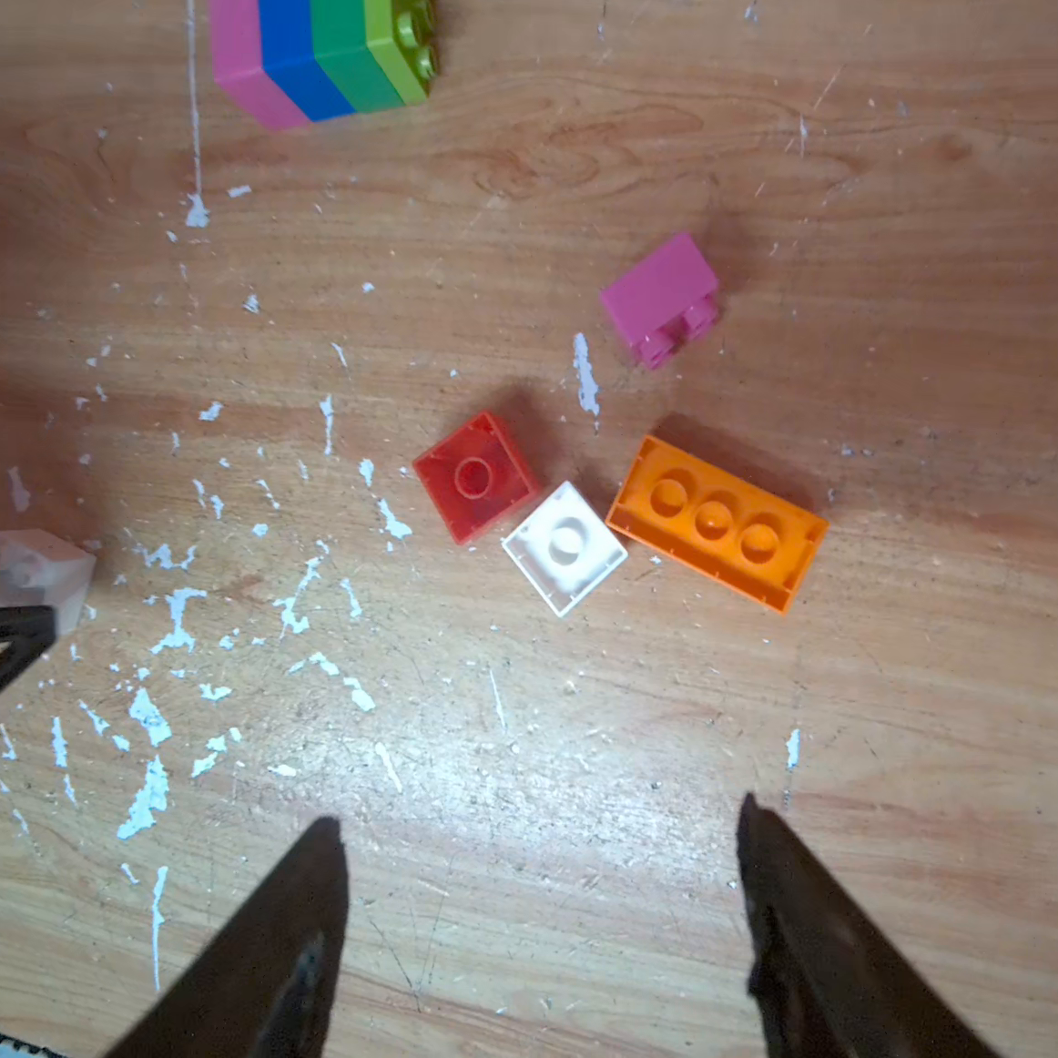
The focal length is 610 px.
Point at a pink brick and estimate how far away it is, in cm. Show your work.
Pixel: (662, 309)
Edge pixels: (620, 335), (710, 268)
Apparent size = sqrt((710 - 620)**2 + (335 - 268)**2) = 112 px
True size ~ 3.2 cm
Distance = focal length * true size / apparent size = 610 * 3.2 / 112 = 17.4 cm
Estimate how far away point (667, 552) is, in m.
0.202
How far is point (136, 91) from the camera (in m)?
0.257
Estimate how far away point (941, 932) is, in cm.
20.1
